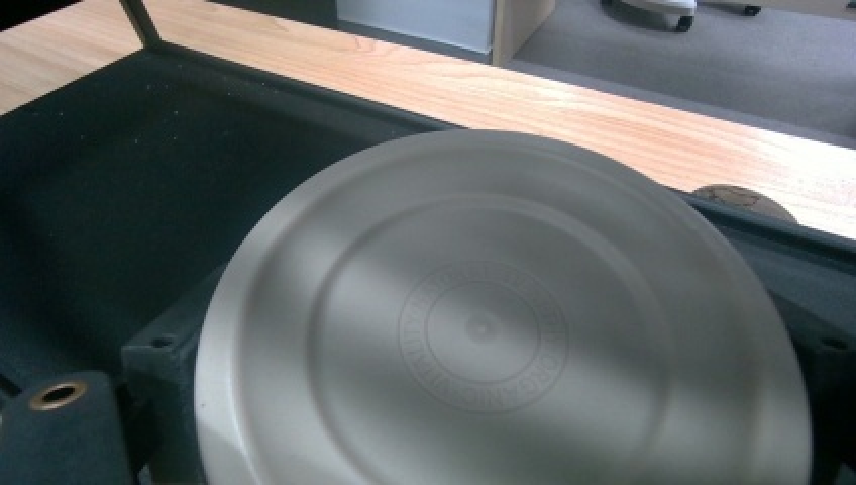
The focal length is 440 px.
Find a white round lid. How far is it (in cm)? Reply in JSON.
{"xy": [546, 358], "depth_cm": 6.6}
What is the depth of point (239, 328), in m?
0.065
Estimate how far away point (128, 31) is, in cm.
35.6
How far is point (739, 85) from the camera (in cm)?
140.8
